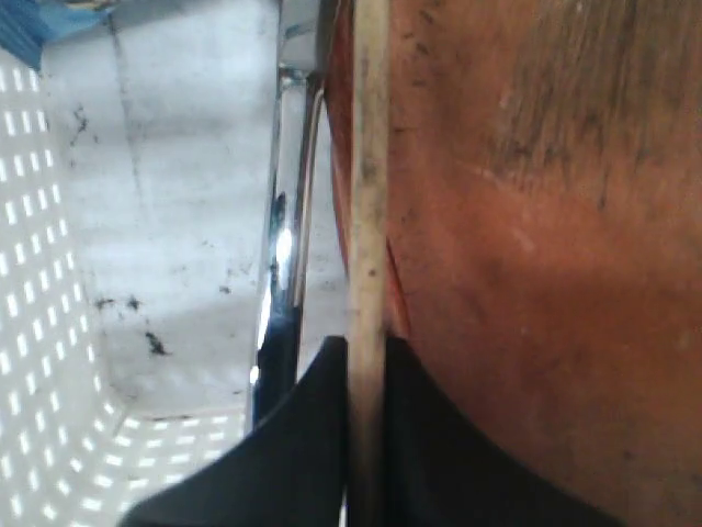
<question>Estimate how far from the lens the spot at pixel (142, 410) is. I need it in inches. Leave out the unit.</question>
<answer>7</answer>
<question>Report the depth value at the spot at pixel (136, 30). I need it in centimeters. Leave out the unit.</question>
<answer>15</answer>
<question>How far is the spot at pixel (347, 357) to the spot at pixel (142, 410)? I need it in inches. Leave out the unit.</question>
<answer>4</answer>
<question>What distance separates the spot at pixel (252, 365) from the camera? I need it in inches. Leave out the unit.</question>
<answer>7</answer>
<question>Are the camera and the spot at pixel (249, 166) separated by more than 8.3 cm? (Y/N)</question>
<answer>Y</answer>
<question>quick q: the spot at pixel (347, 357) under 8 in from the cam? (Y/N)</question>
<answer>Y</answer>
